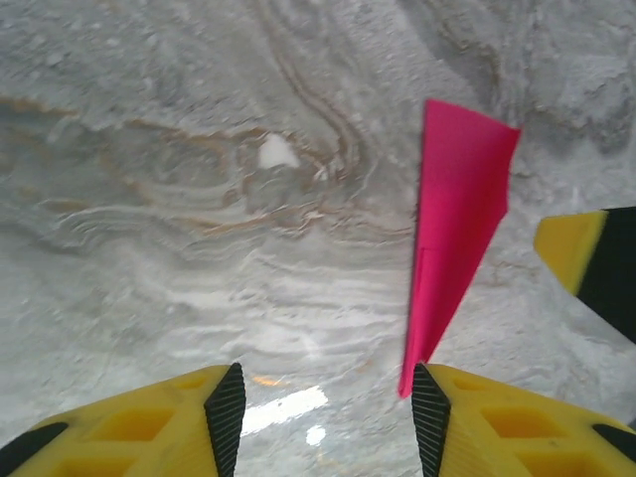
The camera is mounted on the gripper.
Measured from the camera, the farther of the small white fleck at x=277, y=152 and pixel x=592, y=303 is the small white fleck at x=277, y=152.
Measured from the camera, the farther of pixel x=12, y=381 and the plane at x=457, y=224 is the plane at x=457, y=224.
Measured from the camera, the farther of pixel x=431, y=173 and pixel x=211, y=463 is pixel x=431, y=173.
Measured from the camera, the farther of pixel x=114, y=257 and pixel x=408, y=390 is pixel x=408, y=390.
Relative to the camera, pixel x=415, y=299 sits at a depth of 24.3 cm.
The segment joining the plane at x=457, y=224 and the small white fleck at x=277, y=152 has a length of 13.9 cm.
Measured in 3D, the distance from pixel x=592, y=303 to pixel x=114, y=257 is 19.0 cm.
